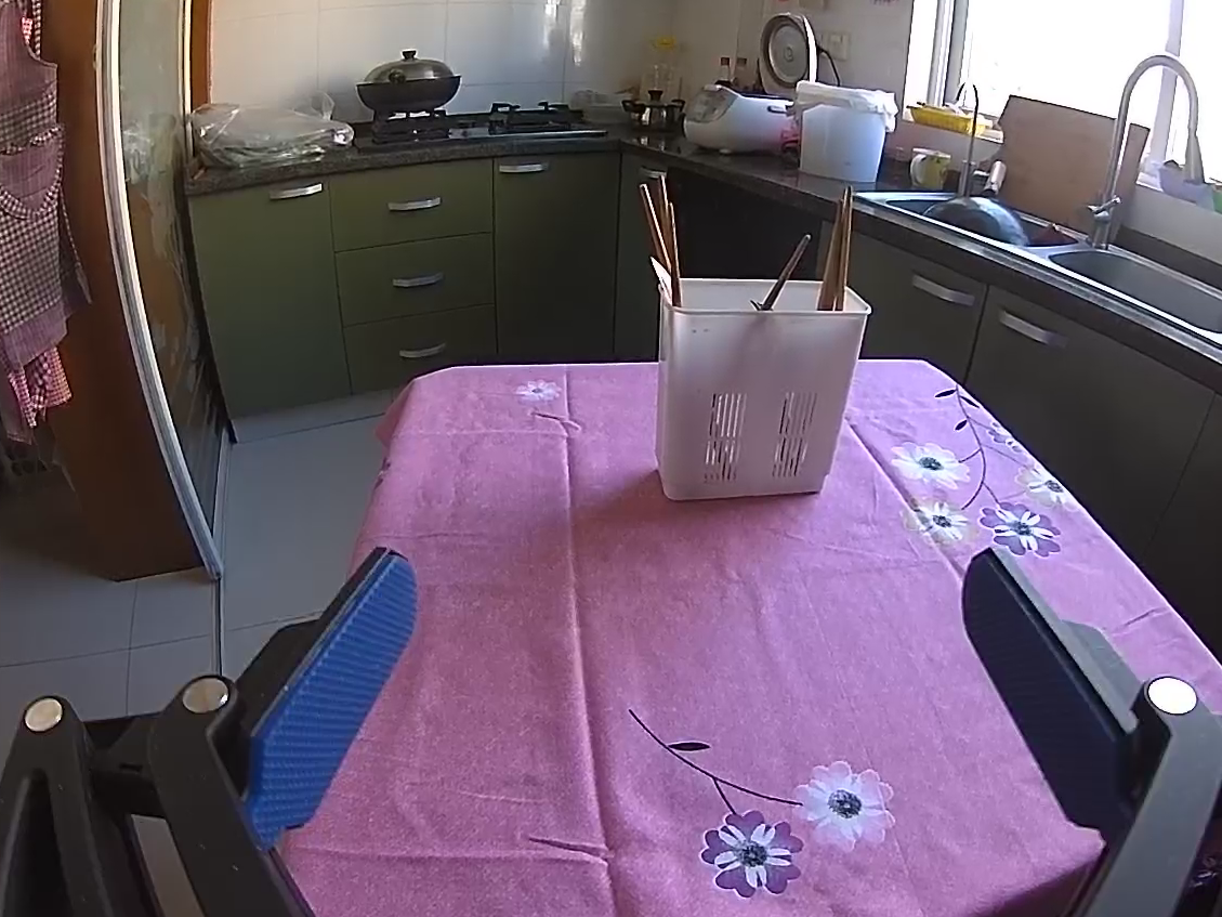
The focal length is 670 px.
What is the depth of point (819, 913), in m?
0.220
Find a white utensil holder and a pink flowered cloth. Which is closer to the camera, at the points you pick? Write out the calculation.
White utensil holder: at (750, 388), depth ≈ 45.9 cm
Pink flowered cloth: at (672, 759), depth ≈ 29.9 cm
Depths: 29.9 < 45.9
Answer: pink flowered cloth
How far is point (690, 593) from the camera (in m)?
0.411
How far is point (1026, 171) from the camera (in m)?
1.343
